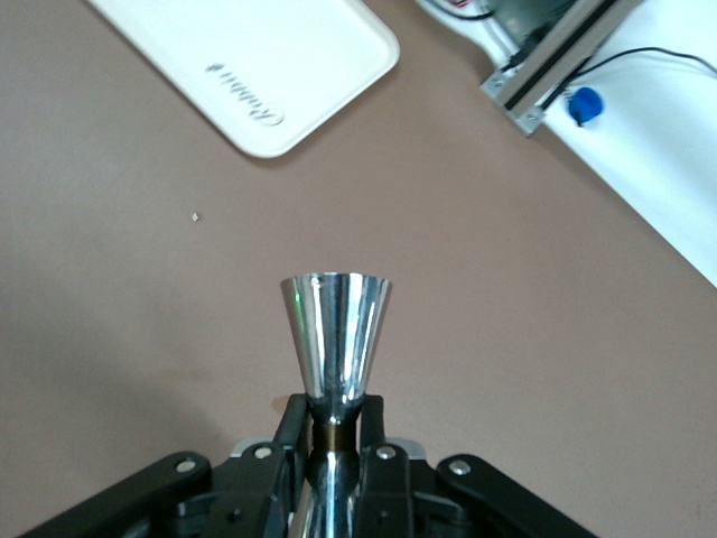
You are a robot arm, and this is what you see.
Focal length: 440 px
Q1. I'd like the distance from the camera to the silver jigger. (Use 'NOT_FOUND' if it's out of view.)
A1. 13.9 cm

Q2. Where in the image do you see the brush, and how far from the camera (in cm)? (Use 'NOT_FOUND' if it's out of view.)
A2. NOT_FOUND

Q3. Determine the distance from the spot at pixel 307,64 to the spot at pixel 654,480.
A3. 55.1 cm

